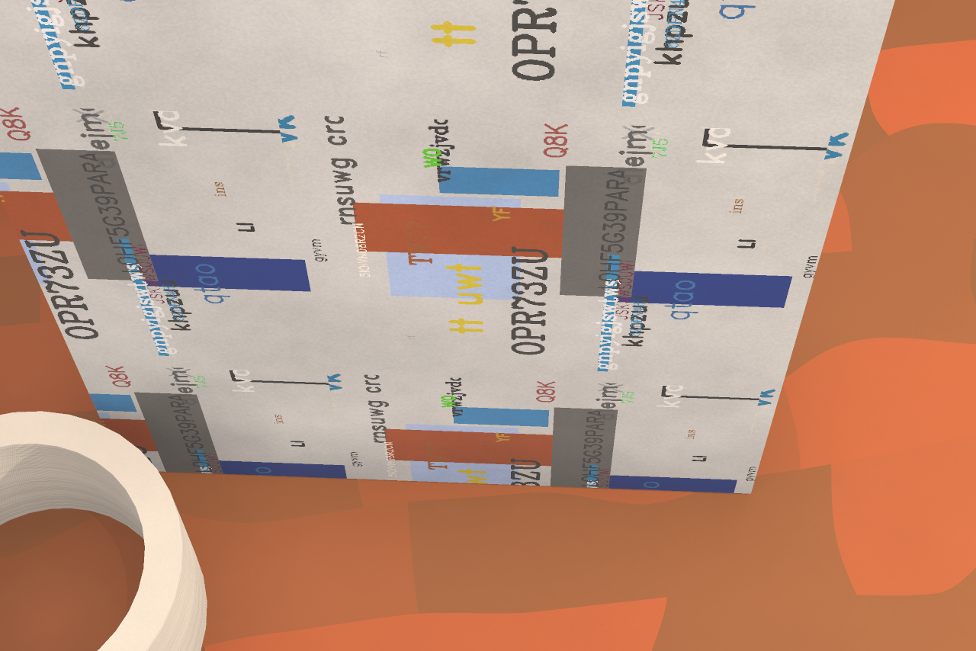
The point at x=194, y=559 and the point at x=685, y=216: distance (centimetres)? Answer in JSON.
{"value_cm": 20.1}
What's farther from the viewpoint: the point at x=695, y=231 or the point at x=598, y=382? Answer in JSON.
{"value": "point at x=598, y=382"}
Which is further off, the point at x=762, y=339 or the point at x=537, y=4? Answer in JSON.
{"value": "point at x=762, y=339"}
